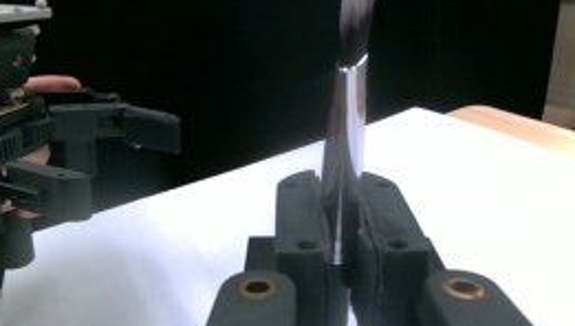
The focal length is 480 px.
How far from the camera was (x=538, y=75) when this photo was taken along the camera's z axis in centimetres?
124.8

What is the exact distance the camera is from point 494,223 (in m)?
0.368

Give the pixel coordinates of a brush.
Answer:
(353, 84)

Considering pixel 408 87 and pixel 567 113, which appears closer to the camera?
pixel 408 87

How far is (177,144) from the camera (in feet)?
1.014

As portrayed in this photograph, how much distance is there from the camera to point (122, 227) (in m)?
0.462

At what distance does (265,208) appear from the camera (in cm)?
45.2

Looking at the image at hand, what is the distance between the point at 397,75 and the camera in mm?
1148

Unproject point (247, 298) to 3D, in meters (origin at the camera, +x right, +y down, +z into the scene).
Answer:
(-0.006, 0.019, 0.067)

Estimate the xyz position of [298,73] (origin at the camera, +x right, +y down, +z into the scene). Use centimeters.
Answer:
(2.3, -18.2, 98.9)

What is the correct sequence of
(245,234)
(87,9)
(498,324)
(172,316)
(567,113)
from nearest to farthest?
(498,324)
(172,316)
(245,234)
(87,9)
(567,113)

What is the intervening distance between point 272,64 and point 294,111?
0.351 ft

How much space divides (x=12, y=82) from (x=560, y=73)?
1.698 m

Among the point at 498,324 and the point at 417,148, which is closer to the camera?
the point at 498,324

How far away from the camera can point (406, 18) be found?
3.683ft

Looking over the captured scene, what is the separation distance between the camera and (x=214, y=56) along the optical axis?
0.920 metres

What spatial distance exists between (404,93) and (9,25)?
1.004 meters

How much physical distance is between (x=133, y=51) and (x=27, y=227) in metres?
0.605
